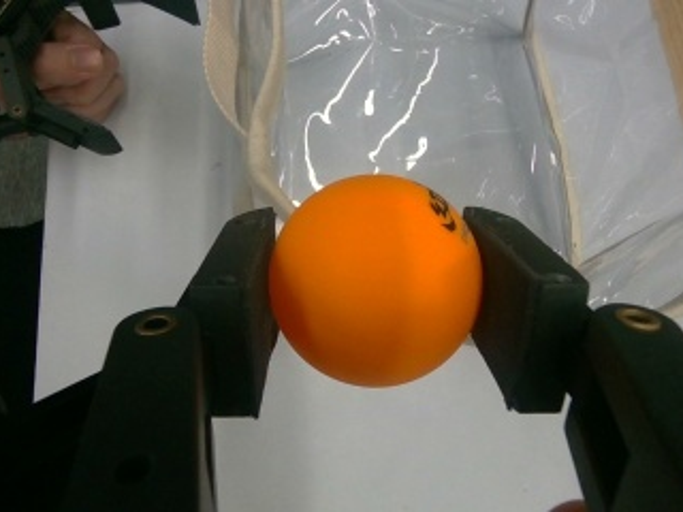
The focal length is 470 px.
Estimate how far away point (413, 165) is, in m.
0.36
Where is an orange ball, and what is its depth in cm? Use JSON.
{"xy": [376, 265], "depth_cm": 8.3}
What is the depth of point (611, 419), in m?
0.07
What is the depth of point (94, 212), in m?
0.35
